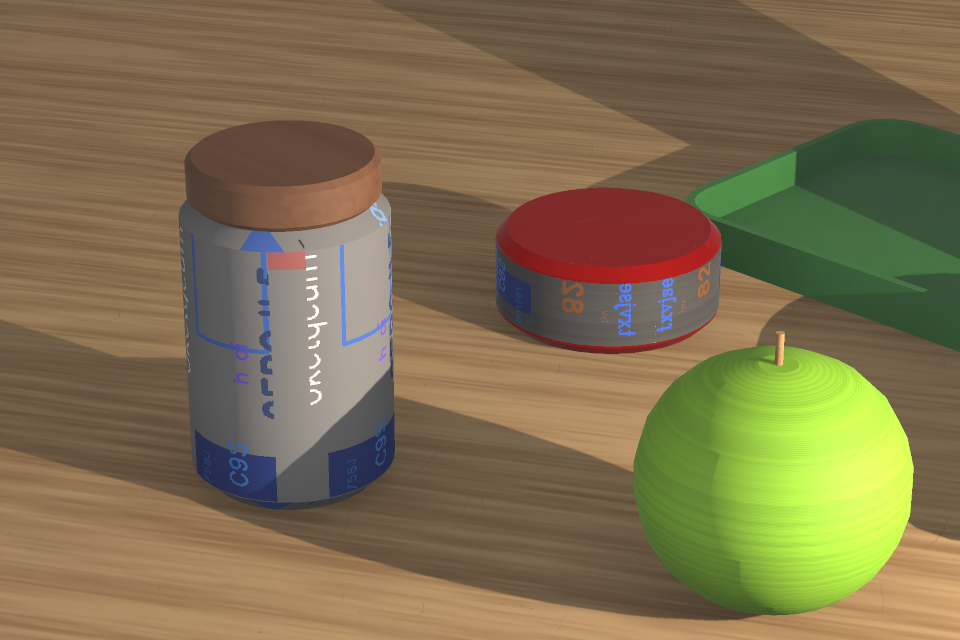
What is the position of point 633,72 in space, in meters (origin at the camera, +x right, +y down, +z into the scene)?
(0.074, -0.119, 1.212)

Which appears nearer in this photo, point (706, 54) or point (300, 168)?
point (300, 168)

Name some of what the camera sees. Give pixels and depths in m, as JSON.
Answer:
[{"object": "can", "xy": [608, 270], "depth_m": 0.915}]

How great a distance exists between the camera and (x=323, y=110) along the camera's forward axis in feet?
3.822

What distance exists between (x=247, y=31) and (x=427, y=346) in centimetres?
38.0

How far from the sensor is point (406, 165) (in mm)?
1102

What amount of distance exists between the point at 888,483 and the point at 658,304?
202 millimetres

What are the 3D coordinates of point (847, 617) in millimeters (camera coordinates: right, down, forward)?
(111, 90, 763)

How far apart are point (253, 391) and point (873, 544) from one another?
7.96 inches

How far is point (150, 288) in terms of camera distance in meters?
0.984

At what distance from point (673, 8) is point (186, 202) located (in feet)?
1.782

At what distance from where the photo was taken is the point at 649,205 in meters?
0.968

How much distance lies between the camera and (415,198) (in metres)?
1.068

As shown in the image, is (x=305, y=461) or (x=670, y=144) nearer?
(x=305, y=461)

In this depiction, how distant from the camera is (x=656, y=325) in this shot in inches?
36.38

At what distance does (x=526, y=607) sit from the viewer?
76.9 cm

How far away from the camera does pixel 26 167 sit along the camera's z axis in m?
1.100
